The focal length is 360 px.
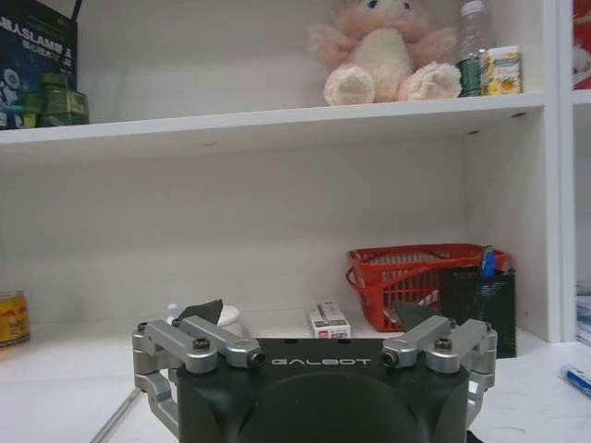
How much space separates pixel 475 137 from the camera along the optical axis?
672mm

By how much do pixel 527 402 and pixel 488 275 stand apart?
0.179 m

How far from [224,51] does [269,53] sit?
0.290 ft

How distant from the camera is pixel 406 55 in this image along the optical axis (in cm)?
59.1

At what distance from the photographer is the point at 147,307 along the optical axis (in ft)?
2.464

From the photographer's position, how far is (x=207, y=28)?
2.329 ft

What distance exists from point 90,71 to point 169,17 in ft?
0.629

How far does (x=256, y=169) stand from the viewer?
0.728 meters

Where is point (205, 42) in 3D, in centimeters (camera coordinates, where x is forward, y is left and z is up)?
(71.2, 17.0, 36.3)

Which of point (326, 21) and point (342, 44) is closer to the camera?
point (342, 44)

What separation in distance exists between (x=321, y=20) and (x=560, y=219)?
21.47 inches

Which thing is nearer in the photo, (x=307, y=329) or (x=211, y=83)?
(x=307, y=329)

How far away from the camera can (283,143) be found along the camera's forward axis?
0.656 metres

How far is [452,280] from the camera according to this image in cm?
48.5

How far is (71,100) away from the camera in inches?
23.69

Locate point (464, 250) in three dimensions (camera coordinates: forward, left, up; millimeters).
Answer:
(701, -338, -49)

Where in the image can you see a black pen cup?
(475, 295)

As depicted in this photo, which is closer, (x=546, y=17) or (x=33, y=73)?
(x=546, y=17)
